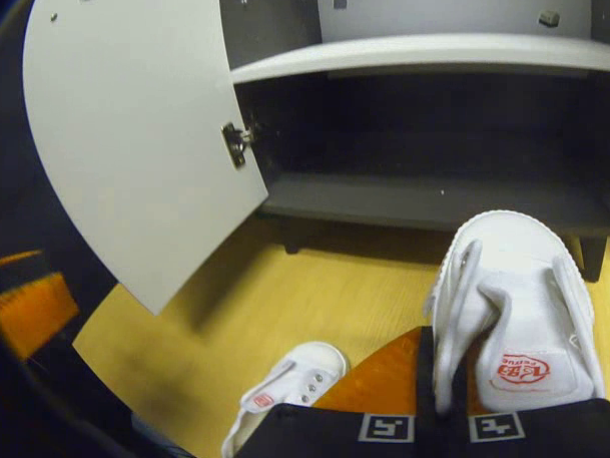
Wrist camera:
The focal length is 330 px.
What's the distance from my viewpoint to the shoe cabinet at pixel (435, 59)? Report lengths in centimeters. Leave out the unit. 21.9
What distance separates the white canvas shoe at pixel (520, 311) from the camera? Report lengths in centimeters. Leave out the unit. 10.1
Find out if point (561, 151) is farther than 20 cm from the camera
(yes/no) Yes
